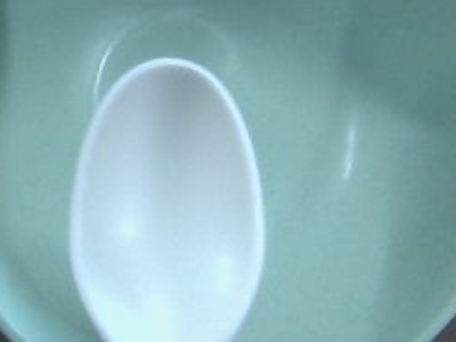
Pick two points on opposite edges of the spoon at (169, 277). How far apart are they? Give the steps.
Real span ≈ 3.2 cm
Edge pixels: (74, 277), (260, 277)
Span in pixels = 260 − 74 = 186 px
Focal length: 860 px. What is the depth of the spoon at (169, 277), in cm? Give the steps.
Distance = focal length × real span ÷ span in pixels = 860 × 3.2 ÷ 186 = 14.8 cm
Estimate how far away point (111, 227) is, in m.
0.15
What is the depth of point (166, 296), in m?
0.15
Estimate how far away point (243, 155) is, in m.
0.16
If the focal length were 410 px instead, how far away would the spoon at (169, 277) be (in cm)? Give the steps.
Distance = focal length × real span ÷ span in pixels = 410 × 3.2 ÷ 186 = 7.1 cm
